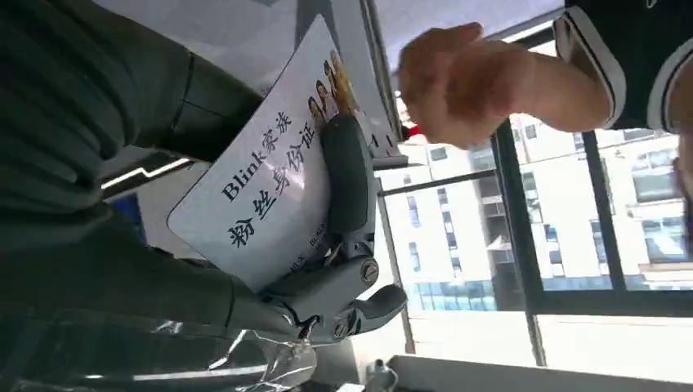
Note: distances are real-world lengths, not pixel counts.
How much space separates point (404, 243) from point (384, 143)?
2.593 m

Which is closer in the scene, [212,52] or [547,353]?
[212,52]

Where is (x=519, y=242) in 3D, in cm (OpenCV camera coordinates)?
(148.7, 37.7, 304.1)

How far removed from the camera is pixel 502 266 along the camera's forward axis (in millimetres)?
3254

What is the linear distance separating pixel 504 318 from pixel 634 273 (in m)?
1.092

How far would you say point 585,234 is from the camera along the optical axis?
9.207 ft

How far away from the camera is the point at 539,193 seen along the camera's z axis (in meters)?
2.963

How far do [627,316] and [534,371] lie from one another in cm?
82.9

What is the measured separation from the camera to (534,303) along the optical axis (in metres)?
3.000

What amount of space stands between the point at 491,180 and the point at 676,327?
1.706 meters

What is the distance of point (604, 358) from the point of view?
2.810 meters

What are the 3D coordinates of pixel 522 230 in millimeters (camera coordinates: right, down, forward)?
(1506, 276, 3022)

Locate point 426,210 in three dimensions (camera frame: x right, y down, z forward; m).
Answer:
(0.806, 0.120, 3.614)

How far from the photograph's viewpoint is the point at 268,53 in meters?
2.366

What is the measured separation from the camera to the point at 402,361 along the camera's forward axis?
341.0 cm

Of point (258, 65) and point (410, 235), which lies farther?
point (410, 235)

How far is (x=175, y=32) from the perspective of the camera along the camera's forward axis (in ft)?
6.019

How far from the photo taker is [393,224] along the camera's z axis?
12.448ft

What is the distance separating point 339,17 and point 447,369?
310.8 cm

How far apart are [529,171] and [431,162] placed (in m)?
0.919
